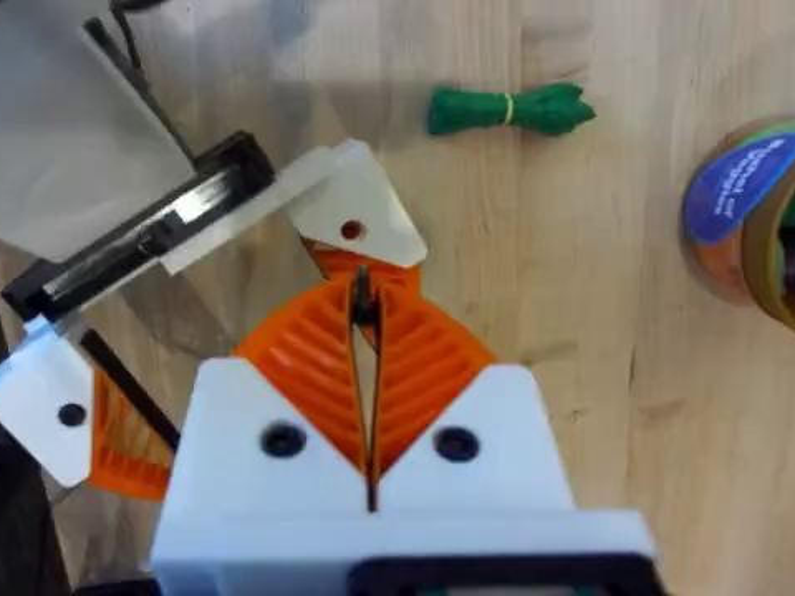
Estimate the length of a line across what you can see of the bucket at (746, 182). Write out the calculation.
Physical size: about 12.6 cm
Opposite edges: (779, 123), (779, 320)
Size in the image = 320 - 123 = 197 px
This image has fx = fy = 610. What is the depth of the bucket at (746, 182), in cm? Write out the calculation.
Depth = focal length * physical size / size in the image = 610 * 12.6 / 197 = 39.0 cm
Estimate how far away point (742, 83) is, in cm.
41.2
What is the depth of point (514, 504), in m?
0.128
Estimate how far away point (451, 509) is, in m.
0.127
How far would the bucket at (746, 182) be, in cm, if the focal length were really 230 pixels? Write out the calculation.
Depth = focal length * physical size / size in the image = 230 * 12.6 / 197 = 14.7 cm
